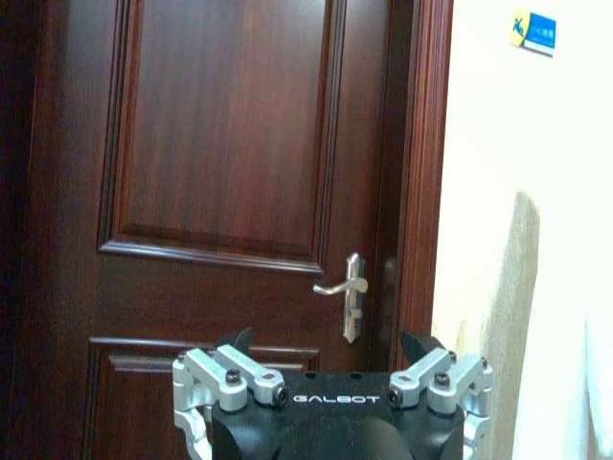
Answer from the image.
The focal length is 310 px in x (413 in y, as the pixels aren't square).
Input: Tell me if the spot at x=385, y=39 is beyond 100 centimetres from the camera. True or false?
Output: false
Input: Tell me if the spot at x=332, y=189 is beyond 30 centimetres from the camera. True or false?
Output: true
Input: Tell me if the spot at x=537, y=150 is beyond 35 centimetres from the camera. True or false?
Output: true
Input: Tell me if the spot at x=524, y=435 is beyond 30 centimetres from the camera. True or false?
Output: true
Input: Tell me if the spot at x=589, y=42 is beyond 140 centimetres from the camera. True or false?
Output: false
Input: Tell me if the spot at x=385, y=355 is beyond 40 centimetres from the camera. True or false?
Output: true
